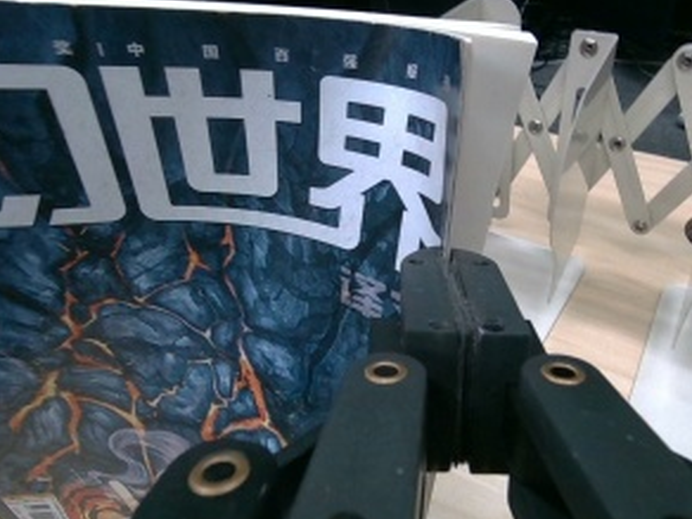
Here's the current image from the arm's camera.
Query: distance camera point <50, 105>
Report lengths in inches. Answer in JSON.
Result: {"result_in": 4.1}
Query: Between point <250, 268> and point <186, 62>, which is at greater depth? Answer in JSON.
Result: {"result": "point <250, 268>"}
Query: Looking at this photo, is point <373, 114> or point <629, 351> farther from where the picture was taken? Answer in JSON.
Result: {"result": "point <629, 351>"}
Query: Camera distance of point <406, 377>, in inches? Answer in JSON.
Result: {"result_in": 2.6}
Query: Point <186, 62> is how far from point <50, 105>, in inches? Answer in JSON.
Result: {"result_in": 1.1}
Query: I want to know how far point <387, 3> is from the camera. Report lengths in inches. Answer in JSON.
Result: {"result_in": 62.6}
